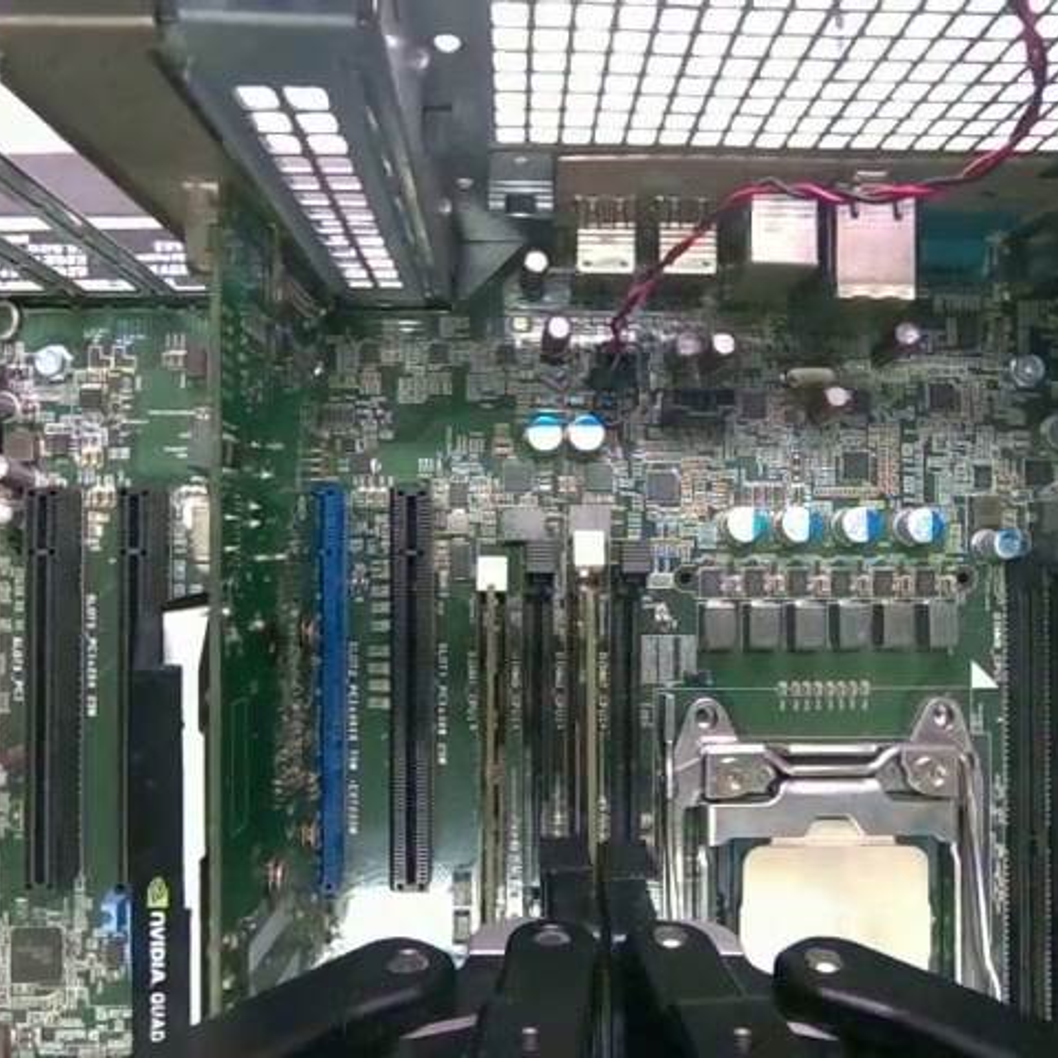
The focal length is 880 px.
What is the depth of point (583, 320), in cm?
20.3
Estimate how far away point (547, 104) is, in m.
0.152
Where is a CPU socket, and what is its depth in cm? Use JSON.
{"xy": [838, 871], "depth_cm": 19.6}
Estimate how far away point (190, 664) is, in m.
0.133
